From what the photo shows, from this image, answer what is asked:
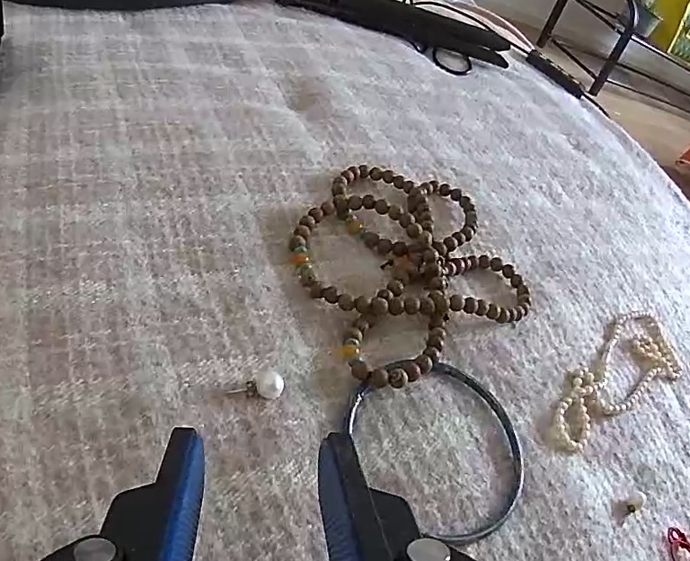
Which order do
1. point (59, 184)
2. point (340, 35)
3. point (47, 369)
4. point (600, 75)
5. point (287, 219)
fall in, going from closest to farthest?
point (47, 369) → point (59, 184) → point (287, 219) → point (340, 35) → point (600, 75)

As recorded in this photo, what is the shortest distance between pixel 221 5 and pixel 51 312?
30.3cm

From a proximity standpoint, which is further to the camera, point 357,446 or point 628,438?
point 628,438

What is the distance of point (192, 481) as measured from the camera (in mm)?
103

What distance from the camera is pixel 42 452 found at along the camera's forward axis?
13.6cm

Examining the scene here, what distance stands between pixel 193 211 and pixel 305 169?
6.6cm

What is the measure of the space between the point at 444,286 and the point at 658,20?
212.3 cm

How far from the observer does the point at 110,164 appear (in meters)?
0.223

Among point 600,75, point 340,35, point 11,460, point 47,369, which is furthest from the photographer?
point 600,75

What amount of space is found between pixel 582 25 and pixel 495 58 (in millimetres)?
2015

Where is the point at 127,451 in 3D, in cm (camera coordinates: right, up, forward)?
(-6.2, -5.0, 14.6)

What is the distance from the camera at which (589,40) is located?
2103 millimetres

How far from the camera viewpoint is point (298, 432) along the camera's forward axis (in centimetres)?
17.1

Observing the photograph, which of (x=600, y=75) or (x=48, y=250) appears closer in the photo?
(x=48, y=250)

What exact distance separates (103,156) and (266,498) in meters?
0.163

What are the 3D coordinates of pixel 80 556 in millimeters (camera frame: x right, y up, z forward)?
(-40, -43, 72)

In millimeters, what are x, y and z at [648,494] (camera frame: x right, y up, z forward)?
(139, -91, 207)

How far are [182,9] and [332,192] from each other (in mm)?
215

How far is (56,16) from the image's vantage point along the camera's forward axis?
1.002ft

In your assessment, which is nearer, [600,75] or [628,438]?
[628,438]

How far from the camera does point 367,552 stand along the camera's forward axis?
79 millimetres

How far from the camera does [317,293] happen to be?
21.0 cm

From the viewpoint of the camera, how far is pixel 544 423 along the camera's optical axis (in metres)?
0.210
